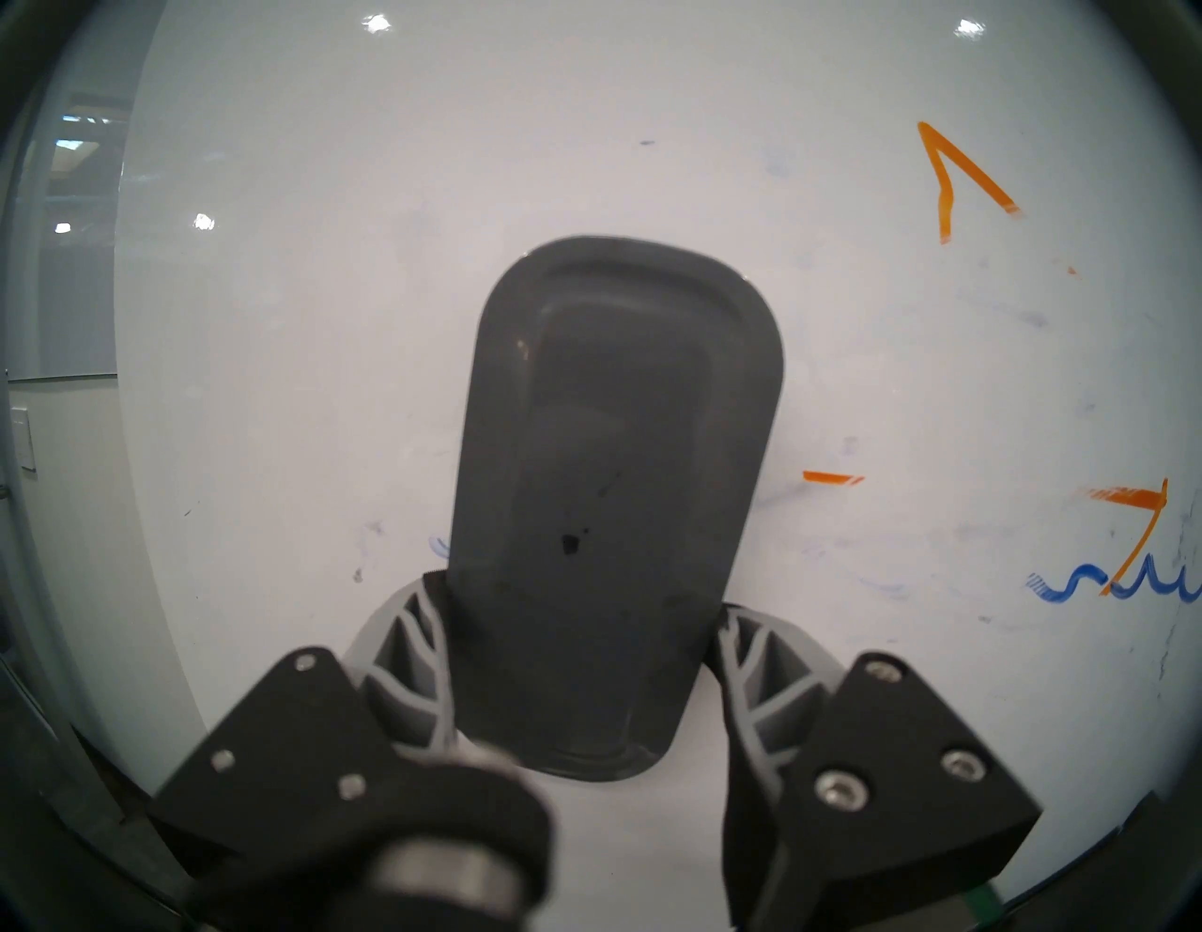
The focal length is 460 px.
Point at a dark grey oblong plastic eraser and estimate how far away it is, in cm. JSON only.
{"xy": [627, 370], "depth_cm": 9.0}
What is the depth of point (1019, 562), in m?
0.098
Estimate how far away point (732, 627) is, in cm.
9.6
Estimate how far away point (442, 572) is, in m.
0.110
